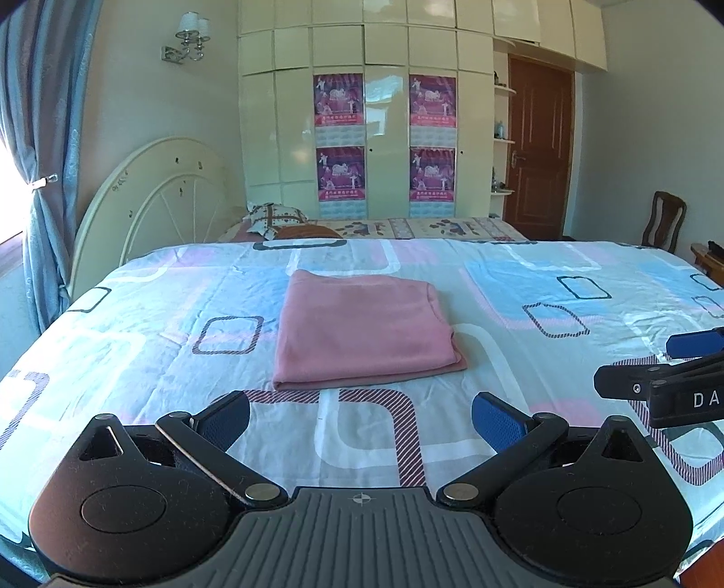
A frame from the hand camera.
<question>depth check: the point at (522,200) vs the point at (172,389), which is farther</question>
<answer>The point at (522,200)</answer>
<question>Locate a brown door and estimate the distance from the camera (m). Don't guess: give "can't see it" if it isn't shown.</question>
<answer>(538,153), 2.91m</answer>
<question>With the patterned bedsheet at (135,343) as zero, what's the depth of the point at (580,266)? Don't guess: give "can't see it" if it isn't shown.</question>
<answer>0.26m</answer>
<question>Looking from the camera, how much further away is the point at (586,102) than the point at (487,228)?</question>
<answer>0.48m</answer>
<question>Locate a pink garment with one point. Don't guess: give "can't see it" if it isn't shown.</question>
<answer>(364,332)</answer>
